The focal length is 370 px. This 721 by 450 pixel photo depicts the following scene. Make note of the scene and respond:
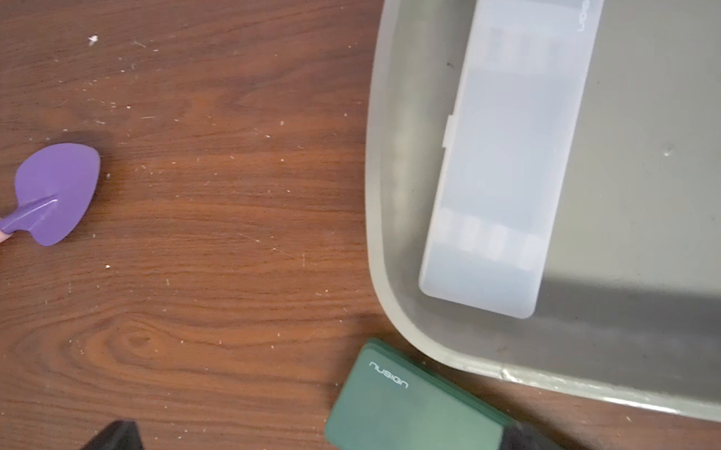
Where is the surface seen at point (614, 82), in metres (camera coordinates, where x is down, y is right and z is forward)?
(-0.085, 0.157, 0.250)

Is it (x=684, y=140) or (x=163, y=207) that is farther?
(x=163, y=207)

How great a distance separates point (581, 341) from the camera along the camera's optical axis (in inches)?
9.42

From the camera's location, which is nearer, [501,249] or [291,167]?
[501,249]

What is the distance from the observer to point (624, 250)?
25.4 cm

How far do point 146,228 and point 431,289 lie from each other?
0.743ft

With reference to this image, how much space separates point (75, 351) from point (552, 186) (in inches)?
15.00

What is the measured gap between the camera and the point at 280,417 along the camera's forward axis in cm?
28.2

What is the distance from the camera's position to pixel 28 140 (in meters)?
0.292

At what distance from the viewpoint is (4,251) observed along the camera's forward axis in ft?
0.974

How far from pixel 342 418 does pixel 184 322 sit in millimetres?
140

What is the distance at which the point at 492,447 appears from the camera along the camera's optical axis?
0.807 feet

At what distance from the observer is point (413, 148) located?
0.257m

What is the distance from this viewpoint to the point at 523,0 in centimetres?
22.9

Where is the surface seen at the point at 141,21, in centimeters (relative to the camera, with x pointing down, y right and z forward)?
(-15.8, -18.2, 28.3)

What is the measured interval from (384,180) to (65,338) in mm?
297

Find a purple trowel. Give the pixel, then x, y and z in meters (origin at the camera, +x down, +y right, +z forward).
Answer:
(55, 193), at (-0.024, -0.255, 0.280)
